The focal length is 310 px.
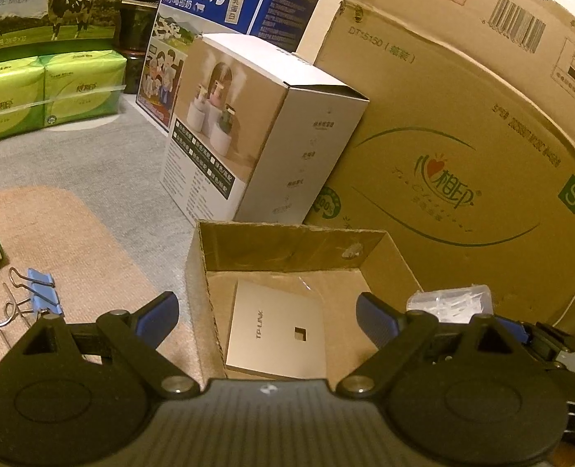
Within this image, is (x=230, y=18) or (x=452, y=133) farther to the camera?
(x=230, y=18)

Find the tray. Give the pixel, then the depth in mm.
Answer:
(289, 244), 286 mm

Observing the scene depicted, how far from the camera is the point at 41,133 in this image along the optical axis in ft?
1.004

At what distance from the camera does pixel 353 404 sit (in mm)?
55

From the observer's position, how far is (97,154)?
1.074 feet

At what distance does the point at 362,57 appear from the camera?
28.0 cm

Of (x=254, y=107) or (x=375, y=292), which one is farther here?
(x=375, y=292)

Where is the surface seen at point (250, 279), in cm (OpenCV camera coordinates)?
(-3.5, 4.5, 29.2)

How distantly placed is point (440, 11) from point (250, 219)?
0.285 m

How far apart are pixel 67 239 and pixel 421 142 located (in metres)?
0.354

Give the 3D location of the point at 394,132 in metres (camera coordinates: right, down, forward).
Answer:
(0.110, -0.102, 0.290)

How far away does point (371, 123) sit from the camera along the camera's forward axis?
0.302 m

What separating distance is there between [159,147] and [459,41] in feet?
1.280

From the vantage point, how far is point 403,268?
310 millimetres

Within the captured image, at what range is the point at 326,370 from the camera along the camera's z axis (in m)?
0.253

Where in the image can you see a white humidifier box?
(264, 133)

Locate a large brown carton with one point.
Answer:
(462,145)

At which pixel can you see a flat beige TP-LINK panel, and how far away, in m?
(276, 337), 0.250 m

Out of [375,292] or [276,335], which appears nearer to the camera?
[276,335]

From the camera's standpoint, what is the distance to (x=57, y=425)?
0.123 ft

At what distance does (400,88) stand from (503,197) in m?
0.148
